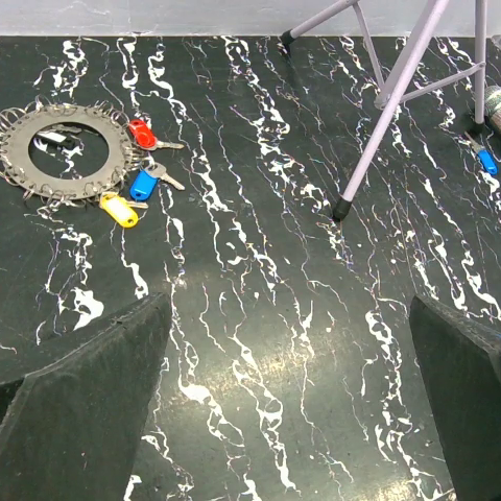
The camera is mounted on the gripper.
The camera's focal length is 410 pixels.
Which side edge of the image, left or right, would the grey metal disc reach if pushed sideways along the longest route out? -> right
In image pixels, stepping by dx = x of the grey metal disc minus x of the yellow key near [113, 204] moves you which way, right or left? -> left
To set a sponge in the same half of the image as the tiny blue-headed key near [141, 190], should the robot put it in the right or left half? -> left
If a hand at the photo's centre retreats from the yellow key near [113, 204], does it go left or right? -> right
